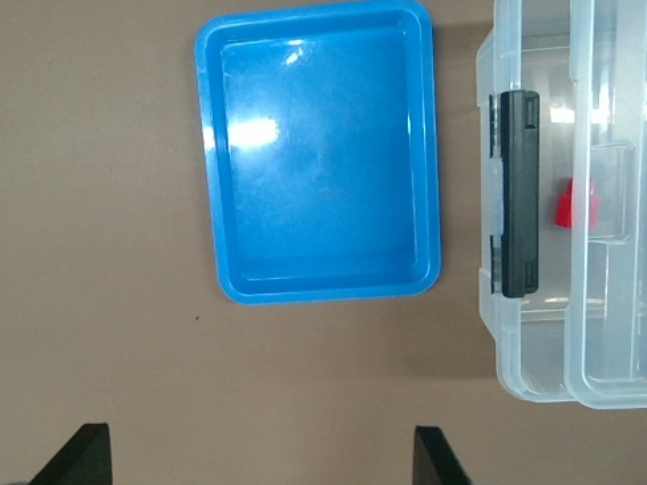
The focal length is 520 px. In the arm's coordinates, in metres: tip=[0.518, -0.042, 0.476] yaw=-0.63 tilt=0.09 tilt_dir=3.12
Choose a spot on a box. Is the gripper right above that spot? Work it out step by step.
Box: at (530, 378)
Spot straight below the gripper: (313, 258)
Error right in the picture ≈ 0.212 m
Error up in the picture ≈ -0.097 m
Picture right, in the arm's axes = (cos(yaw), sin(yaw)) = (cos(-0.63), sin(-0.63)) = (0.808, -0.589)
Picture up, in the arm's axes = (-sin(yaw), cos(yaw)) = (0.589, 0.808)
Move = error right × picture right + error up × picture up = 0.212 × (0.808, -0.589) + (-0.097) × (0.589, 0.808) = (0.114, -0.203) m
Goal = tip + move = (0.518, -0.042) + (0.114, -0.203) = (0.632, -0.245) m
Distance to move = √(0.114² + (-0.203)²) = 0.233 m
Lined up (within 0.02 m)? 0.233 ≥ 0.02, so no
